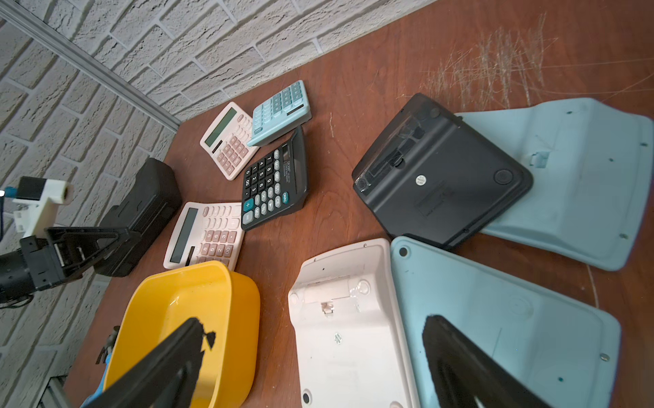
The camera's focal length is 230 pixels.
which is nearer, the surface at (307, 122) or the surface at (168, 133)
A: the surface at (168, 133) B: the surface at (307, 122)
=> B
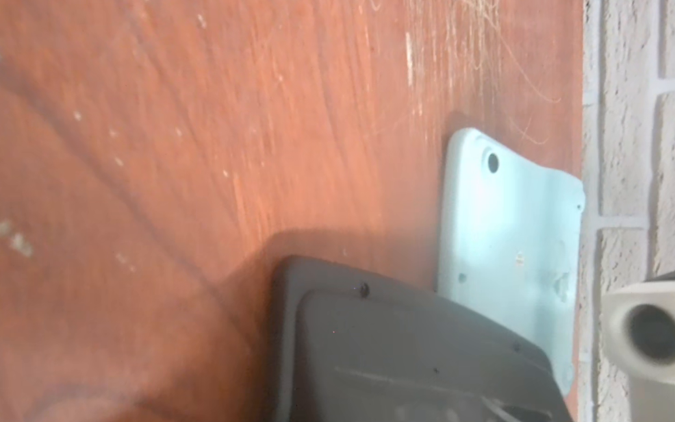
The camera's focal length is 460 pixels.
which is nearer, the surface at (543, 272) or the surface at (45, 373)
A: the surface at (45, 373) B: the surface at (543, 272)
=> A
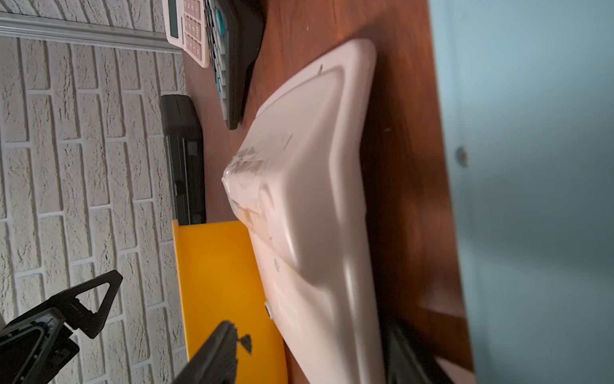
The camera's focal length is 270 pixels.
which is nearer, the surface at (298, 54) or the surface at (176, 70)
A: the surface at (298, 54) B: the surface at (176, 70)
=> A
